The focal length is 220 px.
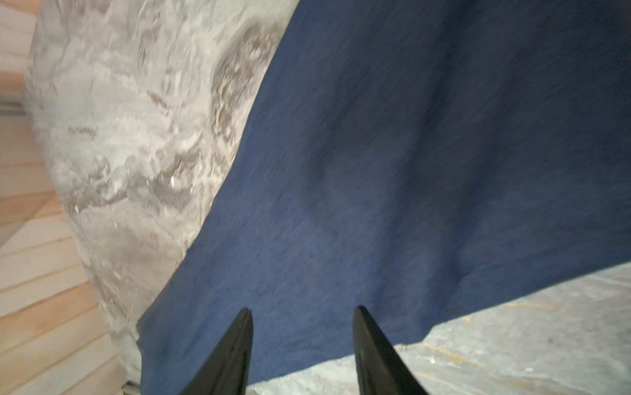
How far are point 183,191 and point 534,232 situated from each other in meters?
0.320

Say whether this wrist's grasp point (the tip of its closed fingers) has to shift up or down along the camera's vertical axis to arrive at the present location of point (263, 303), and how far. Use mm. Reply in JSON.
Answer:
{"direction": "down", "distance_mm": 61}

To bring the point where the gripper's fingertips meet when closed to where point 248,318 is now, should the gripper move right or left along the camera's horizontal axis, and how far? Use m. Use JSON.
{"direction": "left", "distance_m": 0.019}

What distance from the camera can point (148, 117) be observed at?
28.9cm

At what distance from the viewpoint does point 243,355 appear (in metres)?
0.078

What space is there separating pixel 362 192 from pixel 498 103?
0.087 meters

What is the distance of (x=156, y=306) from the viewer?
376 millimetres

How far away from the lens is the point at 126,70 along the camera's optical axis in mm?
293

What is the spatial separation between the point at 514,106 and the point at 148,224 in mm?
424

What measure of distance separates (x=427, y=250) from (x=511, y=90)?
0.093 m

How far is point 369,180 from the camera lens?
15.7 cm

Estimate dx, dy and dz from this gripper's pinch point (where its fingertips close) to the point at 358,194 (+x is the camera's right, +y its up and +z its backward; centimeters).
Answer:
(4.3, 5.0, -6.8)

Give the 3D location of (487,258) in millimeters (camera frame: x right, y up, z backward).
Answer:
(114, -37, -134)

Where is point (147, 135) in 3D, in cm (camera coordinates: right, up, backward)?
(-20.6, 7.3, -29.9)

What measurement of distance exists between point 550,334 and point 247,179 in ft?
0.754

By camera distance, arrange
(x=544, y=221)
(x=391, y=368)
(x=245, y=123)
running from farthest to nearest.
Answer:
(x=245, y=123)
(x=544, y=221)
(x=391, y=368)

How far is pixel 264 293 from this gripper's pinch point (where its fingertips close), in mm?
154

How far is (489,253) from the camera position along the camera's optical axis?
132 mm

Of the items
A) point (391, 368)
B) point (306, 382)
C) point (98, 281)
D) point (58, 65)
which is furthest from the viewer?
point (98, 281)

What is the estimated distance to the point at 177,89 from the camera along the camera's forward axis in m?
0.251

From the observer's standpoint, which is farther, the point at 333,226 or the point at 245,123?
the point at 245,123

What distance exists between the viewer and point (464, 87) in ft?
0.398

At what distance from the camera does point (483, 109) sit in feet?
0.393

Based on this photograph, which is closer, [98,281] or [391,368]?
[391,368]

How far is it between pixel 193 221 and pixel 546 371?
33.4cm

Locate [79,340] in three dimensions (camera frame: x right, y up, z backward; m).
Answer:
(-0.551, -0.344, -0.551)

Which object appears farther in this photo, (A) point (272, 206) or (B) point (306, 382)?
(B) point (306, 382)
